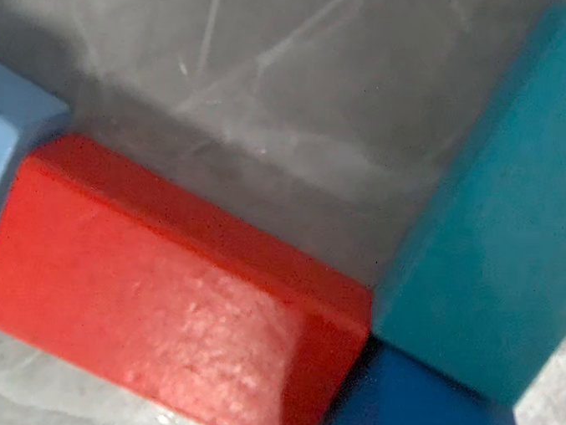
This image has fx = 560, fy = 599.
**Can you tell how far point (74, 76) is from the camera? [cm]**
I'd estimate 10.3 cm.

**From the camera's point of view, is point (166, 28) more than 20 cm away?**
no

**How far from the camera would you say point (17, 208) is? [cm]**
Maybe 9.7 cm.

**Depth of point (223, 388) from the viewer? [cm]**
Looks like 10.3 cm.

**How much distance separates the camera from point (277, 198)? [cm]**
Somewhere near 10.6 cm.

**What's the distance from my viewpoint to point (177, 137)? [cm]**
It's about 10.5 cm away.

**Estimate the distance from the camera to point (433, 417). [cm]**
Roughly 9.1 cm from the viewpoint.

